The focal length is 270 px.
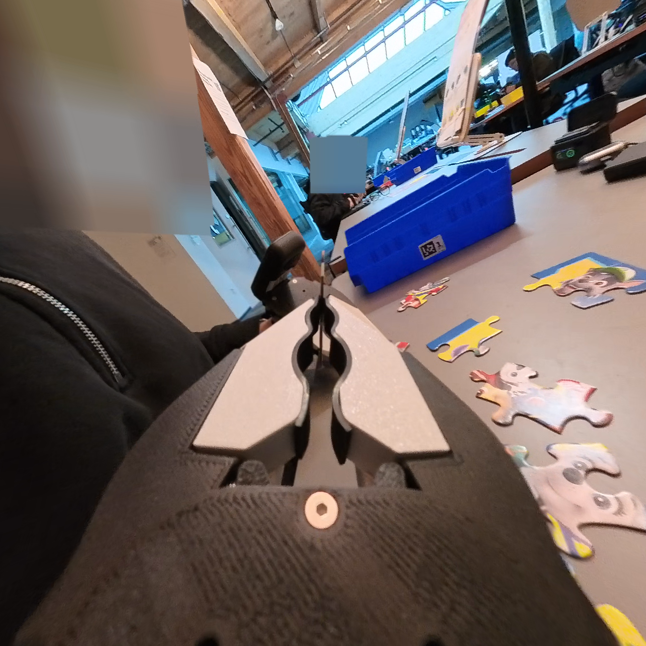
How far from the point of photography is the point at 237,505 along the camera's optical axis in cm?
5.0

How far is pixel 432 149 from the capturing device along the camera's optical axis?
174.8cm

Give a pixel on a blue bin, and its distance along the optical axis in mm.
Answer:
(430, 227), 454 mm

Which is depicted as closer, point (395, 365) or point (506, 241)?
point (395, 365)

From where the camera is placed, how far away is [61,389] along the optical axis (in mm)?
159

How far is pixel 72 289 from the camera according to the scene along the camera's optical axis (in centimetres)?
21.2

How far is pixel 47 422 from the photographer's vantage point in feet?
0.486

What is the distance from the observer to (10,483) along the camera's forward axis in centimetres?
13.0

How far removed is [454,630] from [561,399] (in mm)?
205

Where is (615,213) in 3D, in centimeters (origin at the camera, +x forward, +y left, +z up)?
(32.6, -35.2, 13.2)

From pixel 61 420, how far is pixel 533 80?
182.2 centimetres

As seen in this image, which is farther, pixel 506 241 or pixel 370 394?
pixel 506 241

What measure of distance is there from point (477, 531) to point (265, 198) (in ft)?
6.521

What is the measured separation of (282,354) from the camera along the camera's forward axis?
0.304 feet

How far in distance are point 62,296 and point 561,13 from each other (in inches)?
287.90

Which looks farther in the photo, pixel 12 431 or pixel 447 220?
pixel 447 220

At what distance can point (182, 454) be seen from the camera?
6.3 cm

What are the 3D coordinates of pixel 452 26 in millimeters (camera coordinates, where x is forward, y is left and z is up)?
(4800, -2291, 5259)
